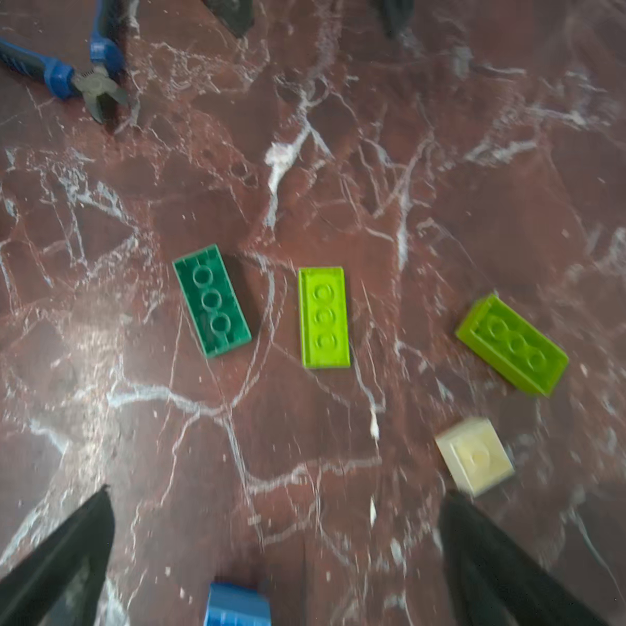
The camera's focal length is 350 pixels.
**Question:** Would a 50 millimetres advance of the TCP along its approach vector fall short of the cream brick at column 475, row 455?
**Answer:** Yes.

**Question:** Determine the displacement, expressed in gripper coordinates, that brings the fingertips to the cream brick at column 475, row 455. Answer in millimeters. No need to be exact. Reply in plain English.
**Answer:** The TCP reaches the cream brick at column 475, row 455 after a tool-frame translation of 130 millimetres to the right, 95 millimetres down and 103 millimetres forward.

